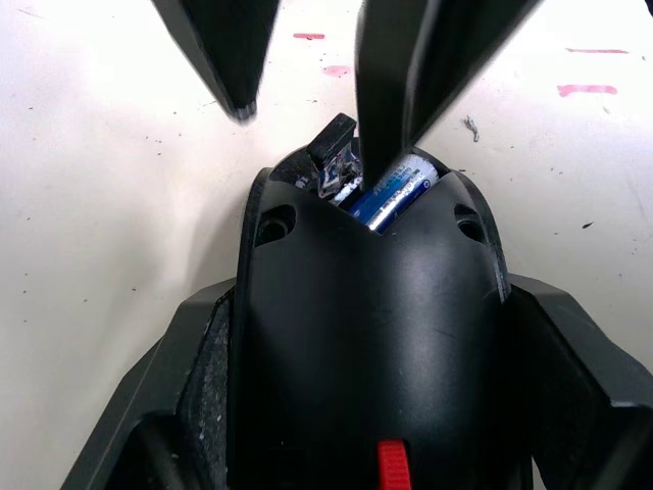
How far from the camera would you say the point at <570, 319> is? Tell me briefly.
The point at <570, 319> sits 6.9 cm from the camera.

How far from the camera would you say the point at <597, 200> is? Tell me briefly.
The point at <597, 200> sits 12.7 cm from the camera.

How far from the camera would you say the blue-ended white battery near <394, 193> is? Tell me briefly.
The blue-ended white battery near <394, 193> sits 9.9 cm from the camera.

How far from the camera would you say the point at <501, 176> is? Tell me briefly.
The point at <501, 176> sits 13.1 cm from the camera.

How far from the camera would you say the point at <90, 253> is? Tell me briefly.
The point at <90, 253> sits 10.8 cm from the camera.

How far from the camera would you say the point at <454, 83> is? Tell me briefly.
The point at <454, 83> sits 6.6 cm from the camera.

